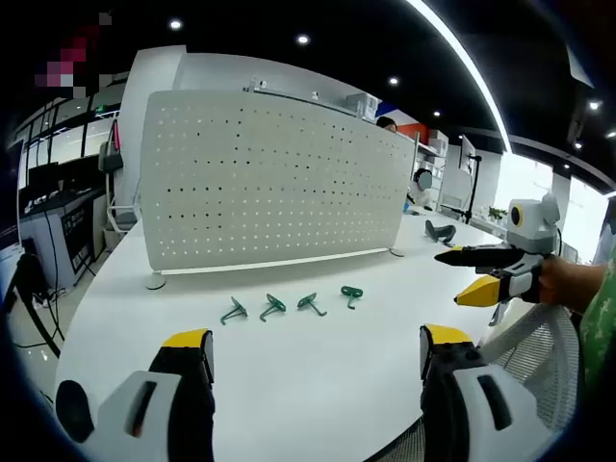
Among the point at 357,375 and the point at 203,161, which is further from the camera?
the point at 203,161

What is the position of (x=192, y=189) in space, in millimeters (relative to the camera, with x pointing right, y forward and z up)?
(-226, 324, 86)

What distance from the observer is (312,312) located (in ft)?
1.095

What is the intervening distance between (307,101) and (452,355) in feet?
8.679

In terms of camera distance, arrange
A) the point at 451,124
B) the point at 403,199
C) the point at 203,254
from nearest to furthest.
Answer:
the point at 203,254
the point at 403,199
the point at 451,124

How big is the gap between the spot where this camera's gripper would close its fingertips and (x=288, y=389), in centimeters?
14.9

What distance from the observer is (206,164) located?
0.321 m

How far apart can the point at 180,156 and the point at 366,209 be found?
467 mm

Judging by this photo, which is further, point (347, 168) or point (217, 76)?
point (217, 76)

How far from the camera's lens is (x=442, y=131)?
3.989m

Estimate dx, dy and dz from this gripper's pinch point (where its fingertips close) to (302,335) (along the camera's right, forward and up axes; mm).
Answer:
(-13, 156, -100)

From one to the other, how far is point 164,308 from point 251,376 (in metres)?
0.196

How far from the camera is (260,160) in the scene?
14.50 inches

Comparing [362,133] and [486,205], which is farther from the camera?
[486,205]

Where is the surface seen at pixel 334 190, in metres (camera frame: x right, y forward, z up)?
(0.051, 0.474, 0.108)

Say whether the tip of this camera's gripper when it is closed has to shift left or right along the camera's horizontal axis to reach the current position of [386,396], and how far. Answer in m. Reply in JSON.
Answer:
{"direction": "right", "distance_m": 0.094}

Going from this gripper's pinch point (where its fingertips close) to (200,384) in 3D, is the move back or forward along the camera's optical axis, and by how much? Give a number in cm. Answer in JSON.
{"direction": "back", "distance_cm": 7.1}

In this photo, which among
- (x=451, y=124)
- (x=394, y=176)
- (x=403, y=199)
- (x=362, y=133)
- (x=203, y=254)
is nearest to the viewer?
(x=203, y=254)

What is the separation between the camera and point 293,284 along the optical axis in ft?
1.342

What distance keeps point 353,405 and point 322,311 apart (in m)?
0.183

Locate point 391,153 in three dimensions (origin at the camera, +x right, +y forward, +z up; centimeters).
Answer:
(22.3, 51.8, 23.4)

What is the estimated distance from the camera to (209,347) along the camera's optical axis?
0.089m

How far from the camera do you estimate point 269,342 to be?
25.8cm

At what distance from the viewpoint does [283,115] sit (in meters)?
0.353

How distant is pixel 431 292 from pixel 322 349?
32.7 cm

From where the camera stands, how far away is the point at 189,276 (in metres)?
0.363

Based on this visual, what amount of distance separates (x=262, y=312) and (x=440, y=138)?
5.486m
